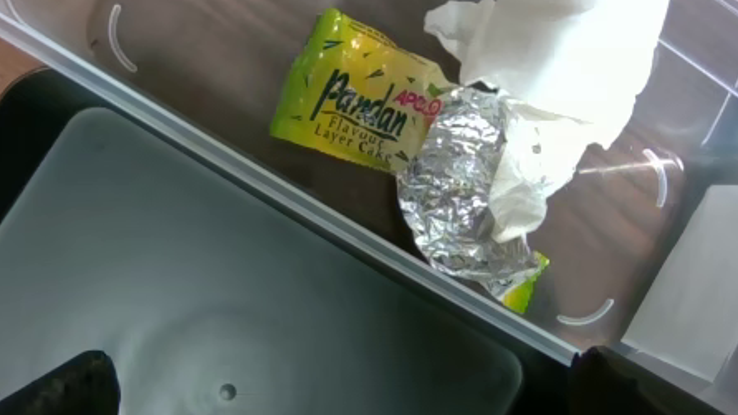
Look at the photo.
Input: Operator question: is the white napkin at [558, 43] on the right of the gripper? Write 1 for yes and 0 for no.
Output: 1
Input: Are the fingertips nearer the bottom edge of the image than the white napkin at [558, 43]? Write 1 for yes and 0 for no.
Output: 1
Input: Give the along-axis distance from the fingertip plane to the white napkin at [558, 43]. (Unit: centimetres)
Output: 13.2
